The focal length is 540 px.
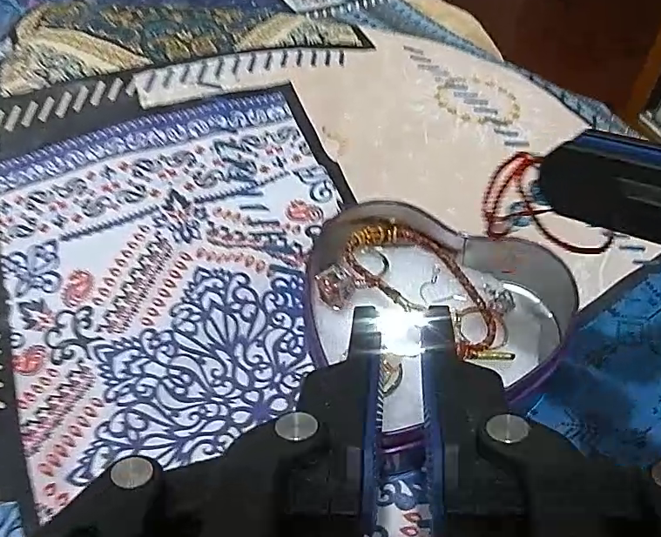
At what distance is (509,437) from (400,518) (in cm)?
10.5

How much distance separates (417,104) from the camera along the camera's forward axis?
298 mm

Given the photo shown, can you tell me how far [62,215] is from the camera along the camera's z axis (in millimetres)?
229

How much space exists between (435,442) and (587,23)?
206.8 cm

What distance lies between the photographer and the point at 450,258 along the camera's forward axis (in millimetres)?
211

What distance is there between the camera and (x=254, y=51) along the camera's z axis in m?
0.296

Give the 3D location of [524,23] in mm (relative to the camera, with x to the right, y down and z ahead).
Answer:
(654, -830, 1605)

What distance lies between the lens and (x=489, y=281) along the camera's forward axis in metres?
0.204

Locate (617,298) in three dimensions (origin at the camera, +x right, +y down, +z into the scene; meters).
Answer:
(0.125, 0.016, 0.212)

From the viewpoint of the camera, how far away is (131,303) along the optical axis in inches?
8.36

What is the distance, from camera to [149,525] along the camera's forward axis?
0.216ft

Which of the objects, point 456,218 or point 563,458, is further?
point 456,218

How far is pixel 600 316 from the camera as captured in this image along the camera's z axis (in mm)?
208

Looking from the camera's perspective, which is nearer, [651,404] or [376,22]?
[651,404]

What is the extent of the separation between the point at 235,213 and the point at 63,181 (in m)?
0.089

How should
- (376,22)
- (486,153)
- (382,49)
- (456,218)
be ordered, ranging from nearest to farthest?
(456,218), (486,153), (382,49), (376,22)

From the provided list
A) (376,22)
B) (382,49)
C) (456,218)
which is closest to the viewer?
(456,218)

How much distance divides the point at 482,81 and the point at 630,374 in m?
0.213

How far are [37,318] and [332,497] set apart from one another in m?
0.177

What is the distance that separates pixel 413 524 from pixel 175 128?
0.212m

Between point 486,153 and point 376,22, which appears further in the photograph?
point 376,22

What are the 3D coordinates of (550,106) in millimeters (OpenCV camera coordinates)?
(139, -101, 307)

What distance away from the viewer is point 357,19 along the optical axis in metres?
0.507
